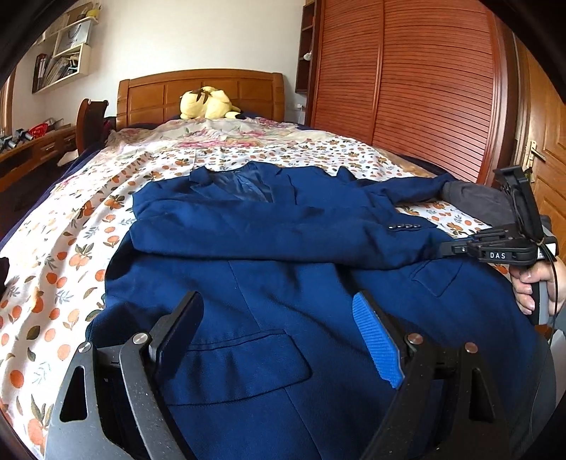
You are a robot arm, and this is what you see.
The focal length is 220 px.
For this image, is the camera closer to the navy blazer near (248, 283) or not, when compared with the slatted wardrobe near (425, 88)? yes
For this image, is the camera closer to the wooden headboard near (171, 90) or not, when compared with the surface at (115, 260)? no
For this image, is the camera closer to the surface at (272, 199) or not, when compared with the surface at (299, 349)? no
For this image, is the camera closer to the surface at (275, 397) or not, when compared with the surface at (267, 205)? yes
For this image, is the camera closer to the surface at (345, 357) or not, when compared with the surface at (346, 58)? yes
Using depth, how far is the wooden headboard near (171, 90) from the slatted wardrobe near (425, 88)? 1736 millimeters
